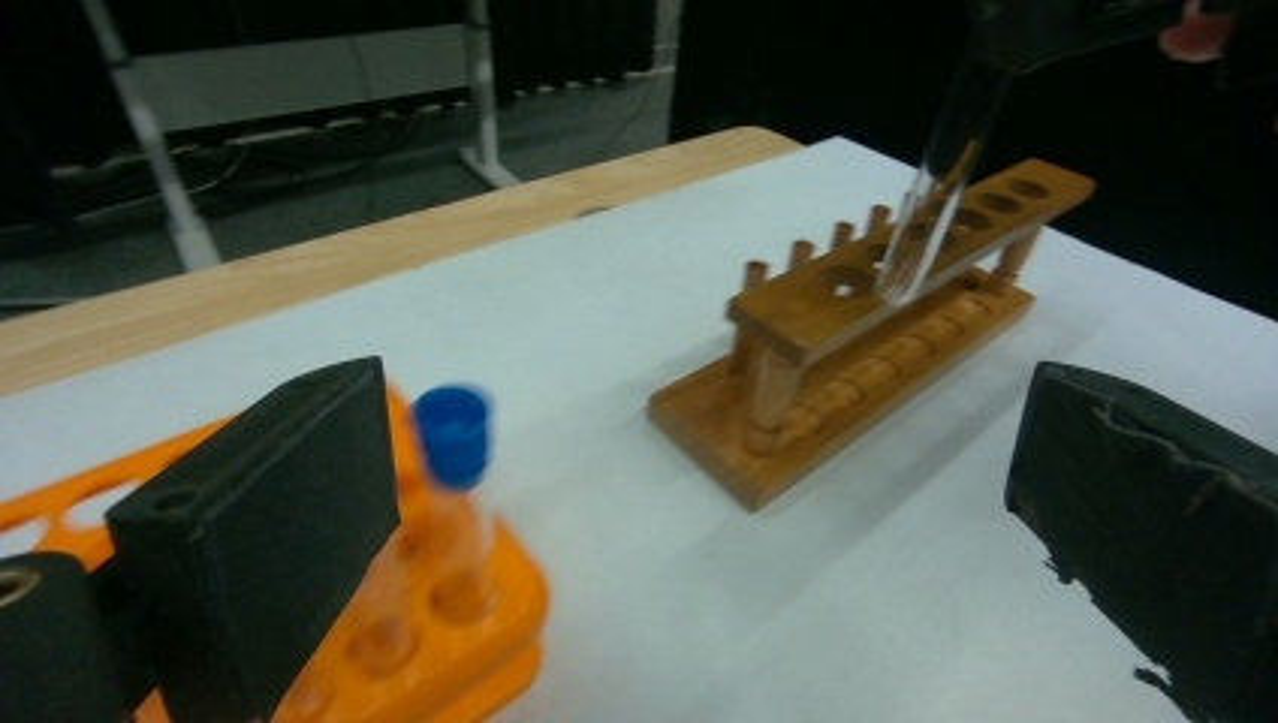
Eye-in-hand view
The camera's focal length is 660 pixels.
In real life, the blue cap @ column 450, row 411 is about two centimetres long.
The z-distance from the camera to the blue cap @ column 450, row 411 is thirteen centimetres.
